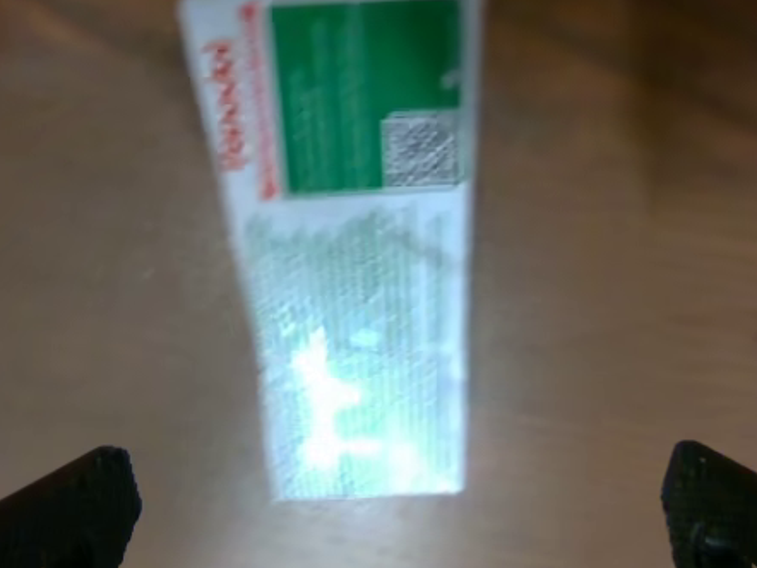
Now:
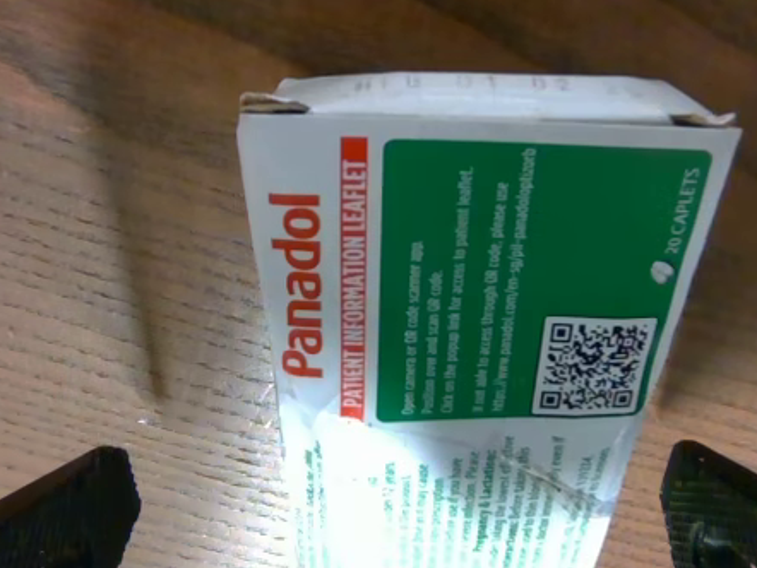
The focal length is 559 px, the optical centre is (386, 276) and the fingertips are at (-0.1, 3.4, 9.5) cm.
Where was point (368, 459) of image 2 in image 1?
[281, 229]
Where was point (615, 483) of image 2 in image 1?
[457, 244]
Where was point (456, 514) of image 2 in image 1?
[345, 270]
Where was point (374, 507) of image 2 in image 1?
[289, 267]
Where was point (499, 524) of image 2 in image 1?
[376, 278]
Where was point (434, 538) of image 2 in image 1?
[332, 291]
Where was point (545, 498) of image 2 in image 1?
[403, 256]
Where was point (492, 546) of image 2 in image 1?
[375, 298]
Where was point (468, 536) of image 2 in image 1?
[356, 289]
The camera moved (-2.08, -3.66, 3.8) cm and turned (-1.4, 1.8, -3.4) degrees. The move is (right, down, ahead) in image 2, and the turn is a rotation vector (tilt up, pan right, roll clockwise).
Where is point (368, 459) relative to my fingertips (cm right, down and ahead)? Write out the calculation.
Same point in image 1: (281, 229)
Lens distortion: small
With the camera's turn undone = (281, 229) rotated by (1.4, -1.8, 3.4) degrees = (266, 208)
Parallax in y = 208 - 459 = -251 px
Pixels from centre = 208 - 276 = -68 px
Depth = (focal length * move down - pixels from centre * move ahead) / parallax = (559 * (-3.66) - (-68) * 3.8) / (-251) = (-2045.94 - (-258.4)) / (-251) = -1787.54 / (-251) = 7.1 cm
Right of the camera = (x - centre x) * depth / focal length = (368 - 386) * 7.1 / 559 = -0.2 cm
Down from the camera = (y - centre y) * depth / focal length = (459 - 276) * 7.1 / 559 = 2.3 cm
From the fingertips = (right, down, depth) - fingertips = (-0.2, 2.3, 7.1) - (-0.1, 3.4, 9.5) = (-0.1, -1.1, -2.4) cm
Would the fingertips close on that exact spot? no
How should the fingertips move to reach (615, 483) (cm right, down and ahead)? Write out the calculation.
Same point in image 1: (457, 244)
Lens distortion: small
With the camera's turn undone = (457, 244) rotated by (1.4, -1.8, 3.4) degrees = (442, 234)
Parallax in y = 234 - 483 = -249 px
Pixels from centre = 234 - 276 = -42 px
Depth = (focal length * move down - pixels from centre * move ahead) / parallax = (559 * (-3.66) - (-42) * 3.8) / (-249) = (-2045.94 - (-159.6)) / (-249) = -1886.34 / (-249) = 7.6 cm
Right of the camera = (x - centre x) * depth / focal length = (615 - 386) * 7.6 / 559 = 3.1 cm
Down from the camera = (y - centre y) * depth / focal length = (483 - 276) * 7.6 / 559 = 2.8 cm
From the fingertips = (right, down, depth) - fingertips = (3.1, 2.8, 7.6) - (-0.1, 3.4, 9.5) = (3.2, -0.6, -1.9) cm
Would the fingertips close on that exact spot? maybe
